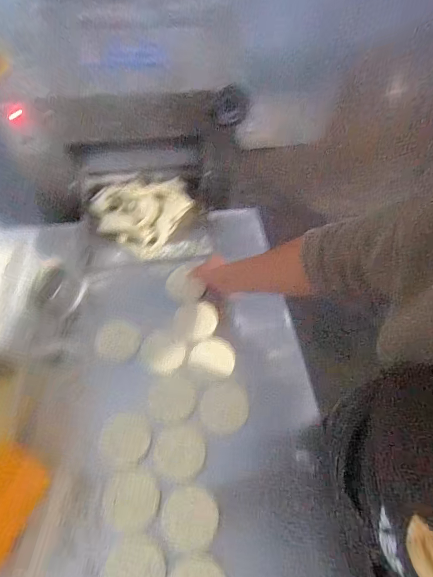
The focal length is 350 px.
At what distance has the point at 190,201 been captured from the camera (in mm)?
1021

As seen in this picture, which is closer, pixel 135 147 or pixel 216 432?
pixel 216 432

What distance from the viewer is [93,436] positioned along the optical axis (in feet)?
2.192

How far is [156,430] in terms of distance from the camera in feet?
2.249

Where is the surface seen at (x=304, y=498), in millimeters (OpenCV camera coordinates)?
(161, 384, 638)

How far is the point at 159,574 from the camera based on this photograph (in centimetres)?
56.5

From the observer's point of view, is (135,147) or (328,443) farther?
(135,147)

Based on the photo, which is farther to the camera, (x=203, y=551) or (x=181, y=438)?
(x=181, y=438)

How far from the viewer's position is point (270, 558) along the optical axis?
1.963 ft

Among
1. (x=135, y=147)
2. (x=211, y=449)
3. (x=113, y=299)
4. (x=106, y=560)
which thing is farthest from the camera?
(x=135, y=147)

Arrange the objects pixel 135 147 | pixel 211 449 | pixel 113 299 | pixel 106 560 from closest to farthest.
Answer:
pixel 106 560 < pixel 211 449 < pixel 113 299 < pixel 135 147

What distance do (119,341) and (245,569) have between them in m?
0.500

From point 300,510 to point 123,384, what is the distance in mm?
409

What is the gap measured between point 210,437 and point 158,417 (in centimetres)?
11.0

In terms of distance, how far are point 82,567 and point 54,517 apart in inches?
3.56

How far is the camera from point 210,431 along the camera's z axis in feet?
2.278

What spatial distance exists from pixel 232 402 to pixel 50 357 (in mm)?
383

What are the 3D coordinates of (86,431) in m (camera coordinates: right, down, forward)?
(-0.248, 0.274, 0.667)

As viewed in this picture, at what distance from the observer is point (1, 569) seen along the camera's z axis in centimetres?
53.3

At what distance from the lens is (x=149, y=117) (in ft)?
2.912

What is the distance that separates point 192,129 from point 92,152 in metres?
0.304

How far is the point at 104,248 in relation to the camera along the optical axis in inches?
34.16

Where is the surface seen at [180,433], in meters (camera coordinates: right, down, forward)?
(-0.071, 0.284, 0.685)
